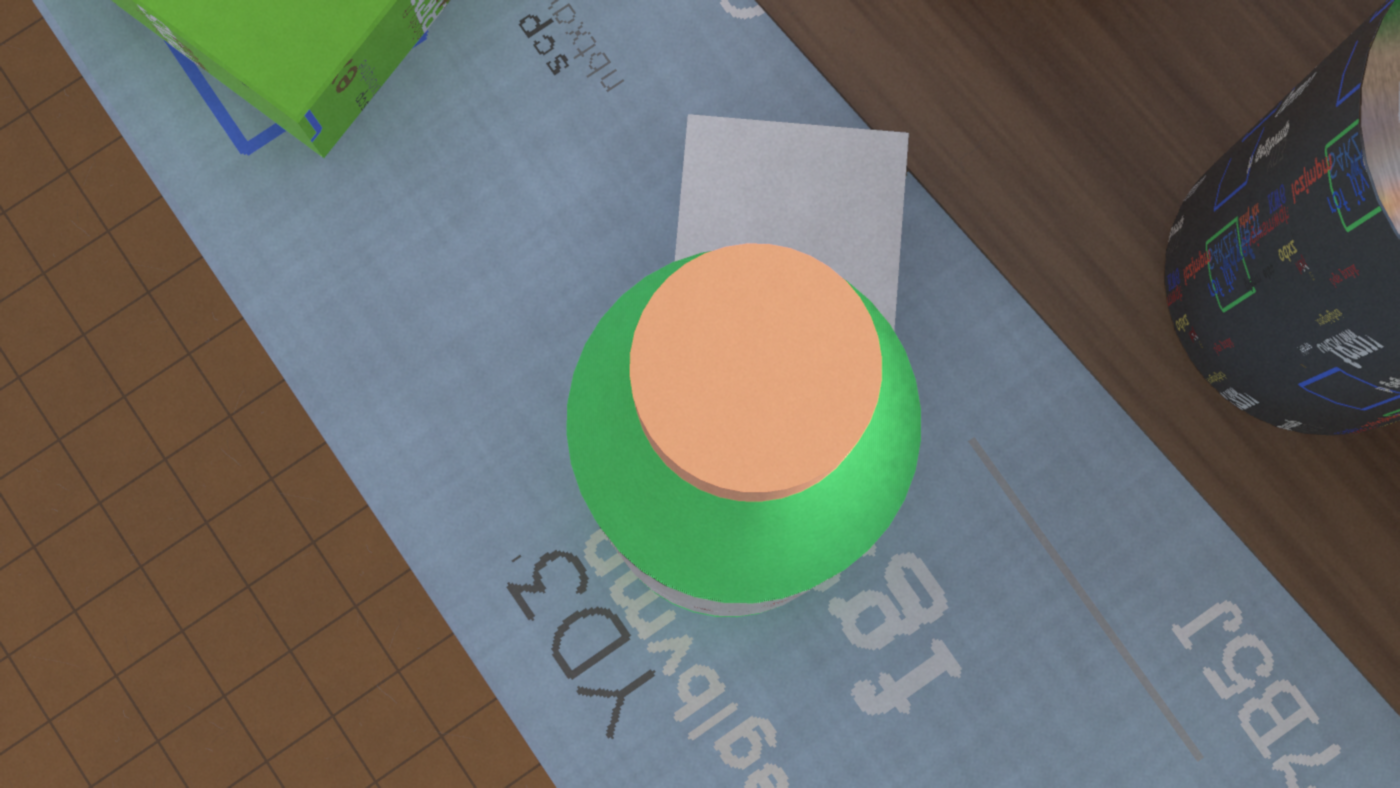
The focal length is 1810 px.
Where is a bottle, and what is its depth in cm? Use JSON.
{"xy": [743, 427], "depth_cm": 21.5}
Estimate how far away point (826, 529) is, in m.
0.249
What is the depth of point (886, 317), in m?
0.362
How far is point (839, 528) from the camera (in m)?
0.251
